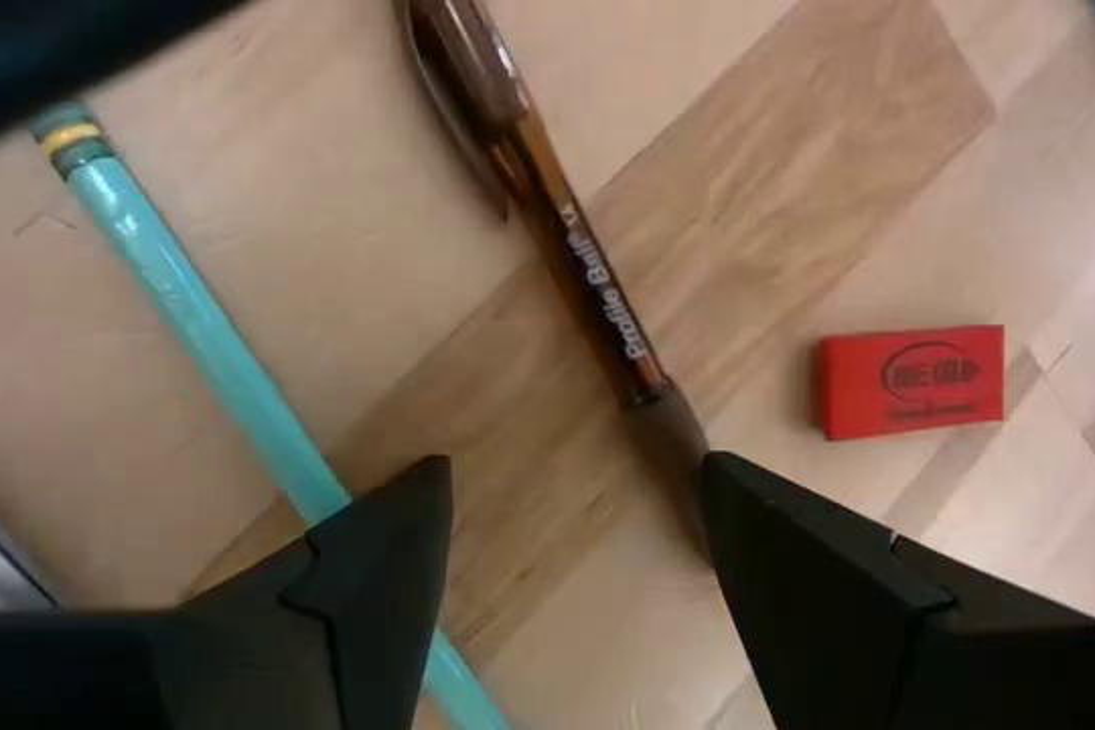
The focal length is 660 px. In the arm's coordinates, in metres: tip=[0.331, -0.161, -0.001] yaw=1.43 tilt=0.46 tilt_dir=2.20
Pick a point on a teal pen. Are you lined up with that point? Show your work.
Teal pen: pixel (191, 347)
Where the gripper would land: (568, 480)
Gap right in the picture ≈ -0.059 m
Gap up in the picture ≈ 0.023 m
Picture right, in the arm's axes = (cos(yaw), sin(yaw)) = (cos(1.43), sin(1.43)) = (0.140, 0.990)
Picture up, in the arm's axes = (-sin(yaw), cos(yaw)) = (-0.990, 0.140)
Move = gap right × picture right + gap up × picture up = -0.059 × (0.140, 0.990) + 0.023 × (-0.990, 0.140) = (-0.031, -0.055) m
Goal = tip + move = (0.331, -0.161) + (-0.031, -0.055) = (0.300, -0.216) m
Length of the move = √((-0.031)² + (-0.055)²) = 0.063 m
Lined up (within 0.02 m)? 0.063 ≥ 0.02, so no
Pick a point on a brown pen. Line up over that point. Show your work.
Brown pen: pixel (556, 224)
Where the gripper would land: (568, 480)
Gap right in the picture ≈ -0.004 m
Gap up in the picture ≈ 0.043 m
Picture right, in the arm's axes = (cos(yaw), sin(yaw)) = (cos(1.43), sin(1.43)) = (0.140, 0.990)
Picture up, in the arm's axes = (-sin(yaw), cos(yaw)) = (-0.990, 0.140)
Move = gap right × picture right + gap up × picture up = -0.004 × (0.140, 0.990) + 0.043 × (-0.990, 0.140) = (-0.043, 0.002) m
Goal = tip + move = (0.331, -0.161) + (-0.043, 0.002) = (0.288, -0.159) m
Length of the move = √((-0.043)² + 0.002²) = 0.043 m
Lined up already (within 0.02 m)? 0.043 ≥ 0.02, so no
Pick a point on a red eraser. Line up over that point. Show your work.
Red eraser: pixel (913, 382)
Where the gripper would land: (568, 480)
Gap right in the picture ≈ 0.068 m
Gap up in the picture ≈ 0.016 m
Picture right, in the arm's axes = (cos(yaw), sin(yaw)) = (cos(1.43), sin(1.43)) = (0.140, 0.990)
Picture up, in the arm's axes = (-sin(yaw), cos(yaw)) = (-0.990, 0.140)
Move = gap right × picture right + gap up × picture up = 0.068 × (0.140, 0.990) + 0.016 × (-0.990, 0.140) = (-0.006, 0.070) m
Goal = tip + move = (0.331, -0.161) + (-0.006, 0.070) = (0.325, -0.091) m
Length of the move = √((-0.006)² + 0.070²) = 0.070 m
Lined up already (within 0.02 m)? 0.070 ≥ 0.02, so no
